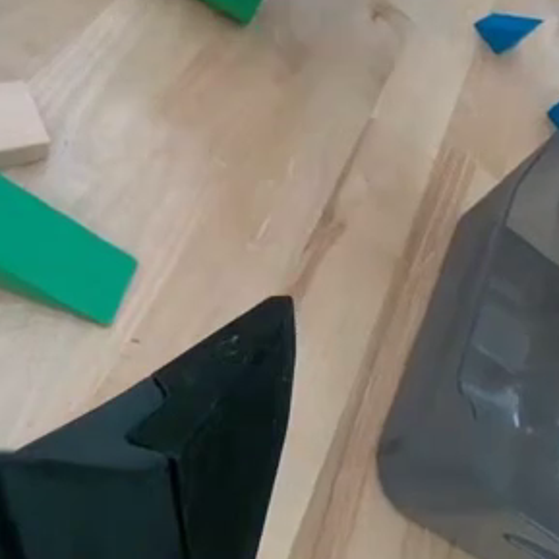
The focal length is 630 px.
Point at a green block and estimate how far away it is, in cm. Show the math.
Position in the image: (22, 248)
Opposite edges: (19, 294), (67, 217)
Size in the image = √((67 - 19)² + (294 - 217)²) = 91 px
Actual size ≈ 3.2 cm
Distance from the camera = focal length · actual size / size in the image = 630 · 3.2 / 91 = 22.2 cm
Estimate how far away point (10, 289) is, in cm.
22.3
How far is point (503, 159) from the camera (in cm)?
40.3
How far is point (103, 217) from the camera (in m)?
0.256
